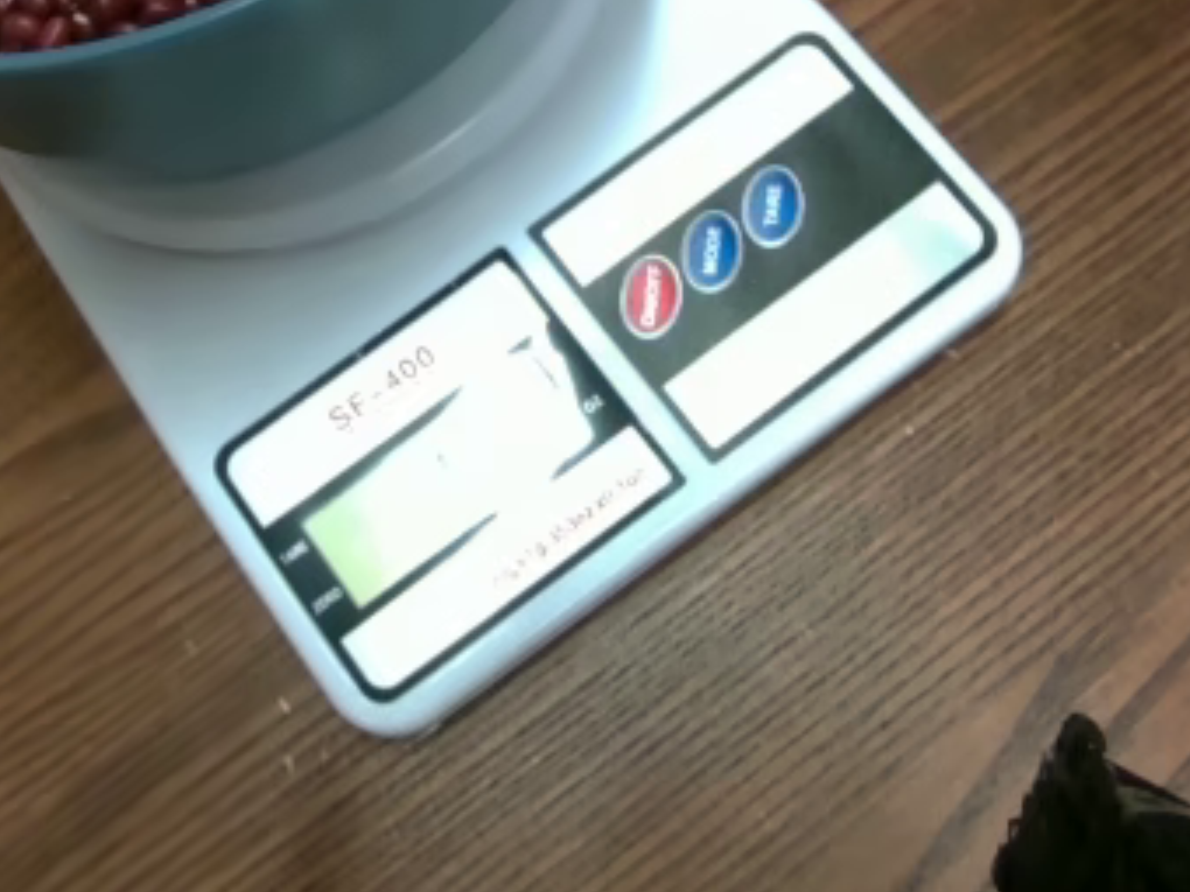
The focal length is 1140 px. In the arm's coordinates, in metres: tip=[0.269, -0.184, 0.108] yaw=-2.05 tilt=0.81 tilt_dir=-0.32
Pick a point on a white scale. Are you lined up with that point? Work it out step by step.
White scale: pixel (775, 351)
Where the gripper would land, going straight down: (594, 810)
Offset right in the picture ≈ 0.036 m
Offset up in the picture ≈ 0.078 m
Picture right, in the arm's axes = (cos(yaw), sin(yaw)) = (cos(-2.05), sin(-2.05)) = (-0.461, -0.887)
Picture up, in the arm's axes = (-sin(yaw), cos(yaw)) = (0.887, -0.461)
Move = offset right * picture right + offset up * picture up = 0.036 * (-0.461, -0.887) + 0.078 * (0.887, -0.461) = (0.053, -0.068) m
New position = tip + move = (0.269, -0.184) + (0.053, -0.068) = (0.322, -0.252) m
Distance to move = sqrt(0.053^2 + (-0.068)^2) = 0.086 m
Lined up (within 0.02 m)? 0.086 >= 0.02, so no
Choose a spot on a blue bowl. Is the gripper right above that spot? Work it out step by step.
Blue bowl: pixel (253, 54)
Where the gripper would land, going straight down: (594, 810)
Offset right in the picture ≈ -0.036 m
Offset up in the picture ≈ 0.093 m
Picture right, in the arm's axes = (cos(yaw), sin(yaw)) = (cos(-2.05), sin(-2.05)) = (-0.461, -0.887)
Picture up, in the arm's axes = (-sin(yaw), cos(yaw)) = (0.887, -0.461)
Move = offset right * picture right + offset up * picture up = -0.036 * (-0.461, -0.887) + 0.093 * (0.887, -0.461) = (0.099, -0.011) m
New position = tip + move = (0.269, -0.184) + (0.099, -0.011) = (0.368, -0.195) m
Distance to move = sqrt(0.099^2 + (-0.011)^2) = 0.100 m
Lined up (within 0.02 m)? 0.100 >= 0.02, so no
